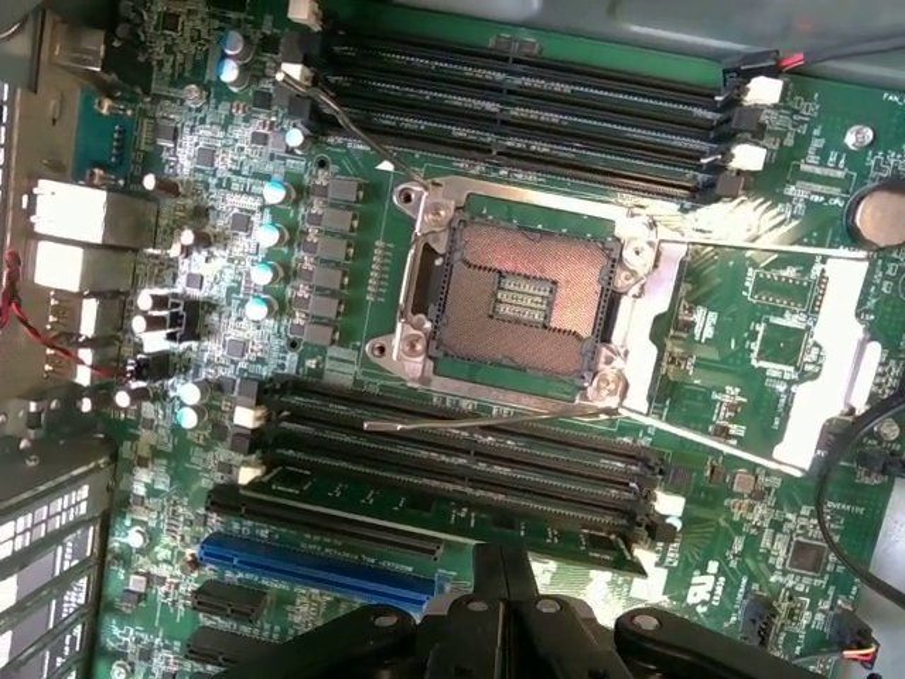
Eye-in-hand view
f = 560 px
check: width of the empty processor socket at <512, 300> < 10 cm?
Yes.

Depth of the empty processor socket at <512, 300> from the viewer?
20.0 cm.

Check the length of the empty processor socket at <512, 300>.
7.1 cm.

